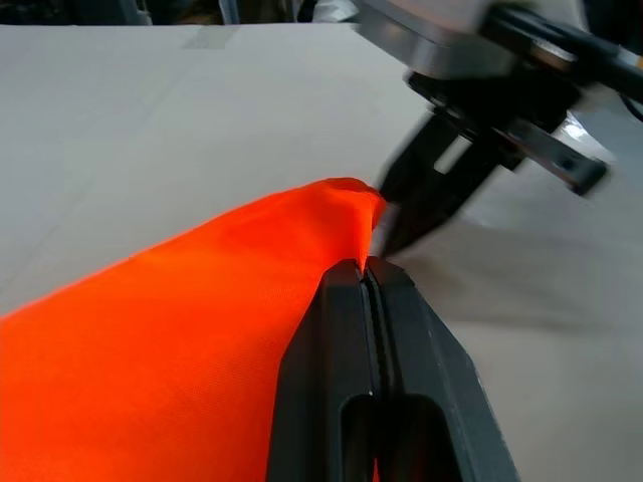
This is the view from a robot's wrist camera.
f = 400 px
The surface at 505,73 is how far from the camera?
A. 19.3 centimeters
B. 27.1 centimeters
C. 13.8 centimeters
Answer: C
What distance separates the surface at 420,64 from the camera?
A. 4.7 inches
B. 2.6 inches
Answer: A
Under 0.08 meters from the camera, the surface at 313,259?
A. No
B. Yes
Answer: A
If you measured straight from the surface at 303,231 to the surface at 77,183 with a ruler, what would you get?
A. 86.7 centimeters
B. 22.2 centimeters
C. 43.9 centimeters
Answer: B
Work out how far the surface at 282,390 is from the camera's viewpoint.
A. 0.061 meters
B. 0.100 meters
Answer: A
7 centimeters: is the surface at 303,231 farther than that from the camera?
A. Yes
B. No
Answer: A
